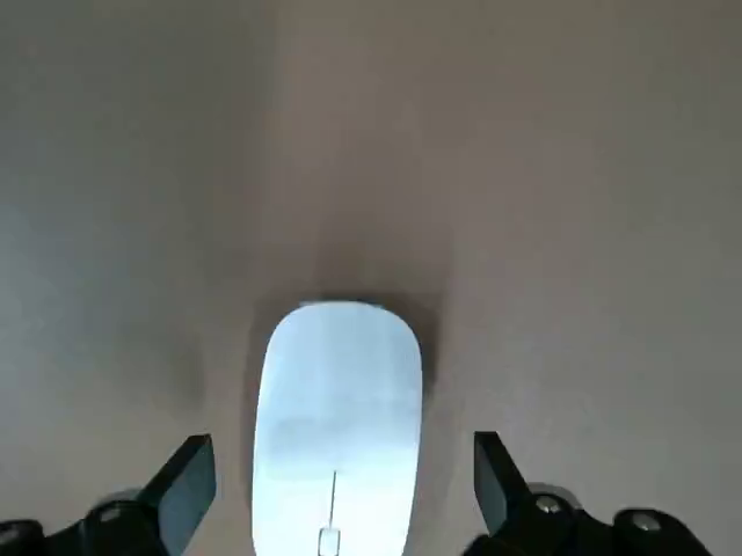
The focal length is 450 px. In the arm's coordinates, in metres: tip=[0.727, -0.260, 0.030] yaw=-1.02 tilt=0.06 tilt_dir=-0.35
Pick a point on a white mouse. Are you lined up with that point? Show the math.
White mouse: at (336, 452)
Where the gripper would land: (347, 436)
Gap right in the picture ≈ -0.005 m
Gap up in the picture ≈ -0.005 m
Picture right, in the arm's axes = (cos(yaw), sin(yaw)) = (cos(-1.02), sin(-1.02)) = (0.523, -0.852)
Picture up, in the arm's axes = (-sin(yaw), cos(yaw)) = (0.852, 0.523)
Move = gap right * picture right + gap up * picture up = -0.005 * (0.523, -0.852) + (-0.005) * (0.852, 0.523) = (-0.007, 0.002) m
Target = tip + move = (0.727, -0.260) + (-0.007, 0.002) = (0.720, -0.258) m
Length of the move = sqrt((-0.007)^2 + 0.002^2) = 0.007 m
Lined up (within 0.02 m)? 0.007 < 0.02, so yes
